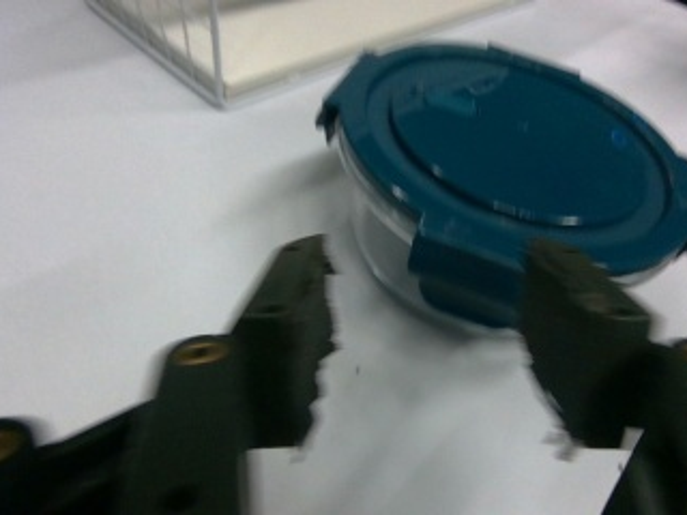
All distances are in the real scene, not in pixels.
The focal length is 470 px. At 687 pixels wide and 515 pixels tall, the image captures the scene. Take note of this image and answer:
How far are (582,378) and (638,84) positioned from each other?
0.415 meters

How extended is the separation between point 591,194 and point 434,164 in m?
0.059

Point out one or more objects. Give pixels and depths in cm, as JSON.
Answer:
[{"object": "container", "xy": [512, 179], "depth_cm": 16.1}]

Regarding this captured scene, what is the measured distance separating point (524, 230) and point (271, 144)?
167 millimetres

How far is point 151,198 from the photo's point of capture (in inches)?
9.10

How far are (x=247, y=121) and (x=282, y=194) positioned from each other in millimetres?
65

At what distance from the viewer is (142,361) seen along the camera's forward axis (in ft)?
0.583

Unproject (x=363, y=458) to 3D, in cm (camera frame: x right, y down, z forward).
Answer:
(0.7, 7.0, 16.3)

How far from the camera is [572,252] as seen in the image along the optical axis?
3.69 inches

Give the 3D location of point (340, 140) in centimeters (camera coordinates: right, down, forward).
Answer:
(-0.1, -4.3, 17.0)

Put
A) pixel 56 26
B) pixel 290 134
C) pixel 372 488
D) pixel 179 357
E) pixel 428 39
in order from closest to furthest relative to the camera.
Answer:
1. pixel 179 357
2. pixel 372 488
3. pixel 290 134
4. pixel 56 26
5. pixel 428 39

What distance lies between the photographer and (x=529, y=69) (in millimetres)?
220

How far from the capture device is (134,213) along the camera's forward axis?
0.224 metres

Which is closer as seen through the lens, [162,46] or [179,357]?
[179,357]

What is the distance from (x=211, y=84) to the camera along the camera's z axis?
0.283 metres

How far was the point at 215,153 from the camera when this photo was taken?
25.9 cm

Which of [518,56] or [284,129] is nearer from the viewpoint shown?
[518,56]

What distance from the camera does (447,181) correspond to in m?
0.156
